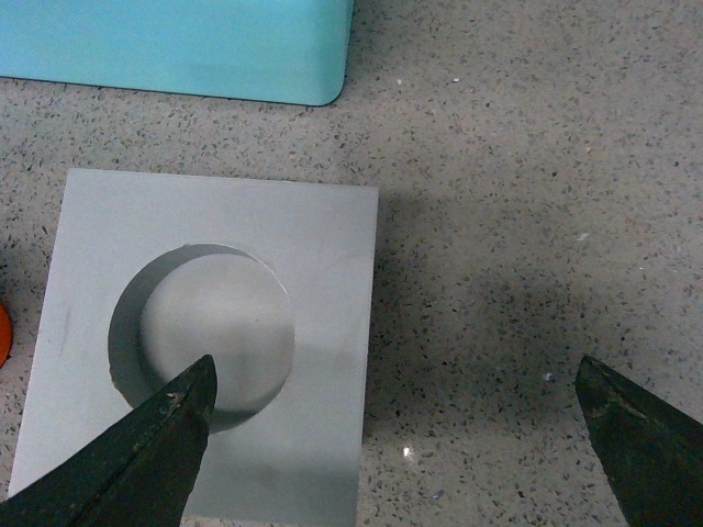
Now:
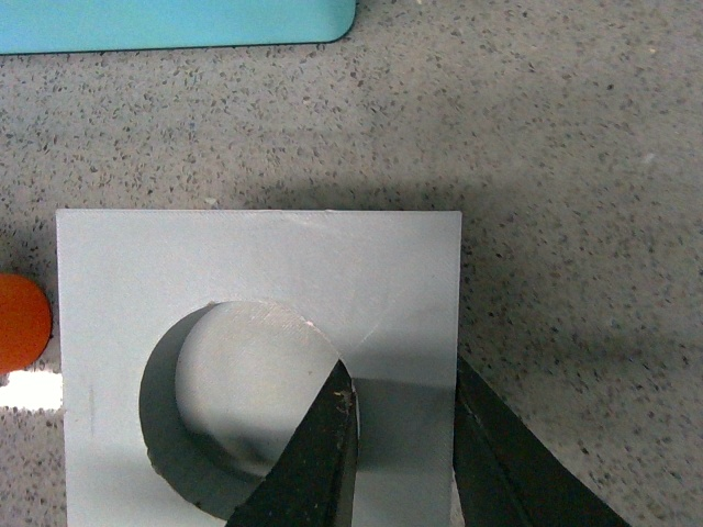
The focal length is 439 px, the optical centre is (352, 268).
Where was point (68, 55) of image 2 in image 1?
[65, 85]
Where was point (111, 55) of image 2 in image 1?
[109, 91]
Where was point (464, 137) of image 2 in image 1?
[430, 203]
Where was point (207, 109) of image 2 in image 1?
[197, 151]
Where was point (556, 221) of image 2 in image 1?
[505, 283]
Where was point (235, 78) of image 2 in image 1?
[227, 127]
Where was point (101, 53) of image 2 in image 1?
[99, 87]
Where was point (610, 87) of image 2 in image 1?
[554, 174]
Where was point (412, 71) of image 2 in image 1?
[389, 141]
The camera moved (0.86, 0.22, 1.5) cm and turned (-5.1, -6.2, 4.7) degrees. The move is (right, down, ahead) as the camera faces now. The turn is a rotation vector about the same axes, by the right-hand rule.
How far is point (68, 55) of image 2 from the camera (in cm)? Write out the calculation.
In image 1: (65, 85)
Lens distortion: small
Corrected for the turn = (65, 85) rotated by (5.1, 6.2, -4.7) degrees = (104, 73)
Parallax in x = 104 - 68 = 36 px
Pixels from centre = 104 - 352 = -248 px
Depth = (focal length · move right - pixels from centre · move ahead) / parallax = (439 · 0.86 - (-248) · 1.5) / 36 = (377.54 - (-372)) / 36 = 749.54 / 36 = 20.8 cm
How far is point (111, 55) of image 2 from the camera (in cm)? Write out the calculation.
In image 1: (109, 91)
Lens distortion: small
Corrected for the turn = (109, 91) rotated by (5.1, 6.2, -4.7) degrees = (145, 74)
Parallax in x = 145 - 111 = 34 px
Pixels from centre = 145 - 352 = -207 px
Depth = (focal length · move right - pixels from centre · move ahead) / parallax = (439 · 0.86 - (-207) · 1.5) / 34 = (377.54 - (-310.5)) / 34 = 688.04 / 34 = 20.2 cm
